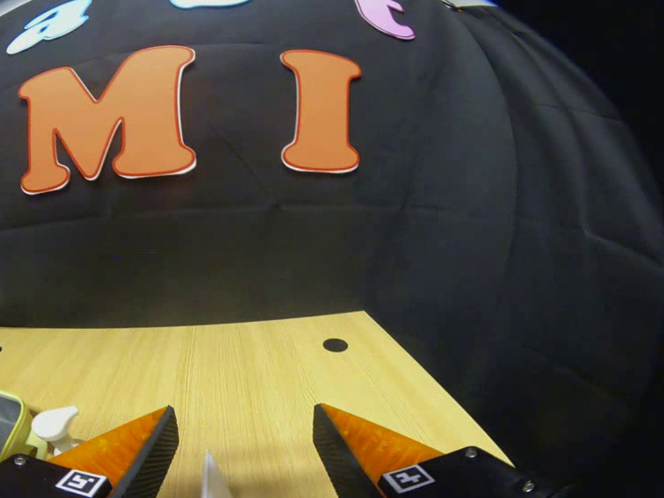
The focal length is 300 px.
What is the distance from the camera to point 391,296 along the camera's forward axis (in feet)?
2.536

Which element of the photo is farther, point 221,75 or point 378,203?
point 378,203

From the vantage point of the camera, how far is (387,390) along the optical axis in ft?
1.495

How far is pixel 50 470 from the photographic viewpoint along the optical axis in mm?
30

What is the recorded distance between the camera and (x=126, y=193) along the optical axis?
1.396 feet

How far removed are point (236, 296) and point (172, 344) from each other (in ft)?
0.615

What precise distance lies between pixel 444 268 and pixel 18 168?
3.250 ft

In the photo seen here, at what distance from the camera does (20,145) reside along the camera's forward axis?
0.277 metres

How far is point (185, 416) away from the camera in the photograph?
33.4 cm

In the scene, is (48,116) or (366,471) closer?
(366,471)

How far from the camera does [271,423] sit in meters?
0.356

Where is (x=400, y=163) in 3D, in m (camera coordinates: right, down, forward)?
(0.167, -0.217, 0.625)

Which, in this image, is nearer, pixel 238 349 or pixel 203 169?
pixel 203 169

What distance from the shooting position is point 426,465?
0.236 ft

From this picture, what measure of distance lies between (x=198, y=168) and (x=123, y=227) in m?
0.195

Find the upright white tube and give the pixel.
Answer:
(218,493)

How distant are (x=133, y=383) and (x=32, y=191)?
481 mm

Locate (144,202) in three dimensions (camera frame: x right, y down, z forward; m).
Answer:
(-0.332, -0.110, 0.447)
